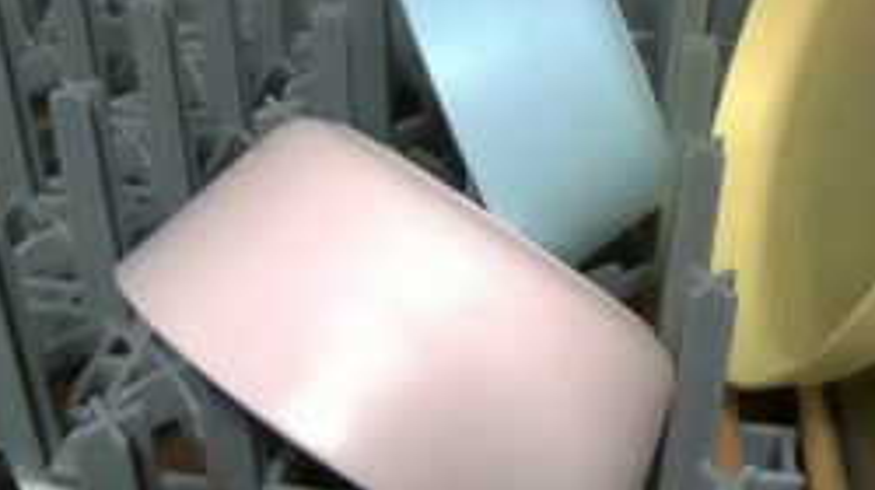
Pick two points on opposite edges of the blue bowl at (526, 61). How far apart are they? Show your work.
Physical size ~ 5.2 cm
Opposite edges: (435, 101), (626, 22)
Size in the image = sqrt((626 - 435)**2 + (101 - 22)**2) = 207 px
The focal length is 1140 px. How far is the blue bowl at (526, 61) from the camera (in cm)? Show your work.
Distance from the camera = focal length * physical size / size in the image = 1140 * 5.2 / 207 = 28.6 cm
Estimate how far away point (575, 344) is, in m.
0.20
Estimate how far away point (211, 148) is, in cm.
41.2
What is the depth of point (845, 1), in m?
0.36
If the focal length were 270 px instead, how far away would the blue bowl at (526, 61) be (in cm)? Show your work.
Distance from the camera = focal length * physical size / size in the image = 270 * 5.2 / 207 = 6.8 cm
